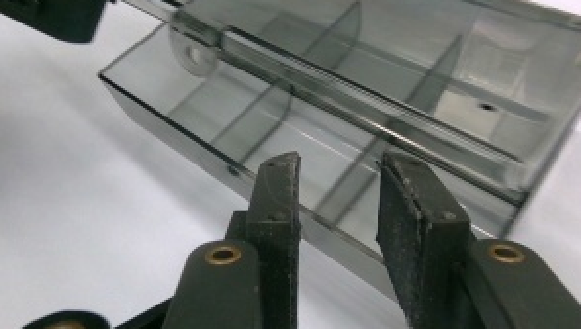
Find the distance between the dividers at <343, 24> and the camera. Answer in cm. 22.3
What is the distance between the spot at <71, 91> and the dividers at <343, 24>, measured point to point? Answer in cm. 17.5
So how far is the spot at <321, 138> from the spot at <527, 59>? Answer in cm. 9.8
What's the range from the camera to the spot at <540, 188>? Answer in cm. 17.3
